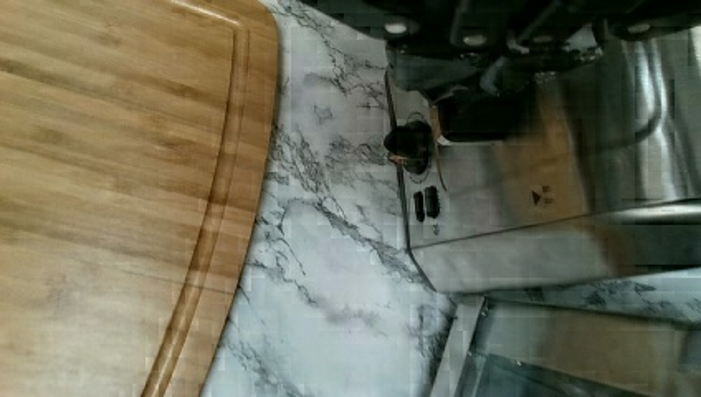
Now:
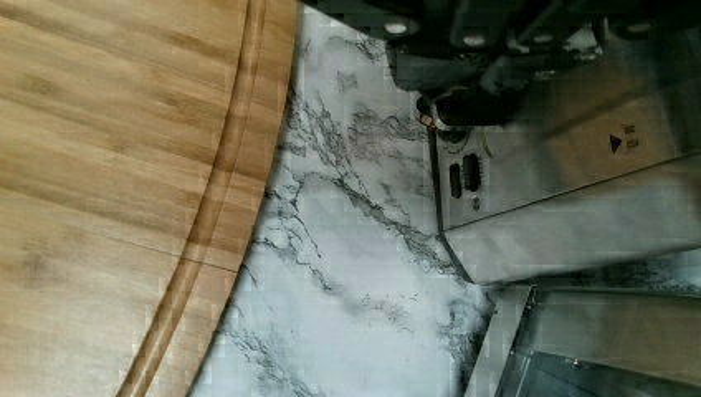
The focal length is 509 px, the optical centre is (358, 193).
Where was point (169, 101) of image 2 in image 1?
[167, 145]
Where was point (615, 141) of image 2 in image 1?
[536, 196]
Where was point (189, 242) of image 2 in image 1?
[190, 270]
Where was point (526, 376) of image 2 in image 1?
[481, 374]
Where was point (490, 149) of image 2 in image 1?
[445, 185]
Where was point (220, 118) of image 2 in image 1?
[213, 157]
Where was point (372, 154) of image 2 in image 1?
[347, 179]
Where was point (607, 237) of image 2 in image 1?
[537, 267]
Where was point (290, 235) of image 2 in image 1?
[277, 256]
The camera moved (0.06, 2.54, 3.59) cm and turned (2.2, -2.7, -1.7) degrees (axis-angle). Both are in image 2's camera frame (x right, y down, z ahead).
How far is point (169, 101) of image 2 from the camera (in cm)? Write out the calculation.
Same point in image 1: (167, 145)
Lens distortion: small
With the camera's turn undone = (167, 145) rotated by (-2.2, 2.7, 1.7) degrees = (196, 160)
Parallax in y = 160 - 101 = 59 px
Pixels from centre = 160 - 193 = -33 px
Depth = (focal length × move down - pixels from centre × move ahead) / parallax = (509 × 2.54 - (-33) × 3.59) / 59 = (1292.86 - (-118.47)) / 59 = 1411.33 / 59 = 23.9 cm
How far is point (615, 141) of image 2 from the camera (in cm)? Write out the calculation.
Same point in image 1: (536, 196)
Lens distortion: small
With the camera's turn undone = (536, 196) rotated by (-2.2, 2.7, 1.7) degrees = (563, 222)
Parallax in y = 222 - 141 = 81 px
Pixels from centre = 222 - 193 = 29 px
Depth = (focal length × move down - pixels from centre × move ahead) / parallax = (509 × 2.54 - 29 × 3.59) / 81 = (1292.86 - 104.11) / 81 = 1188.75 / 81 = 14.7 cm
